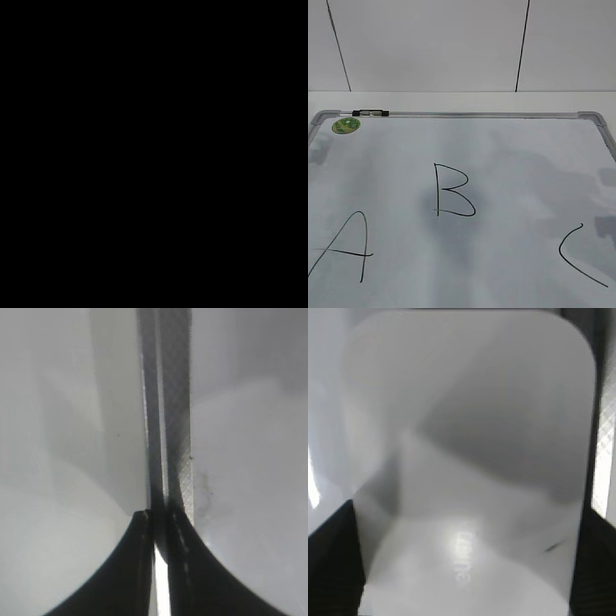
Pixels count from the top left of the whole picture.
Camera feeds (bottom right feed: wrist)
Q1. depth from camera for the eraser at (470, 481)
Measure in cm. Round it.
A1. 10 cm.

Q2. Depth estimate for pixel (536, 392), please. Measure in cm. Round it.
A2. 9 cm.

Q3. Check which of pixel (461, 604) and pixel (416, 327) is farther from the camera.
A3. Pixel (461, 604).

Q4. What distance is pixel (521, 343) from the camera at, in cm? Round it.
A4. 9 cm.

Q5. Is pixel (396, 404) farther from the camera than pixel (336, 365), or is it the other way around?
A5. Pixel (336, 365).

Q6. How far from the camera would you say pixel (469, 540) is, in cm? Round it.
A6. 10 cm.

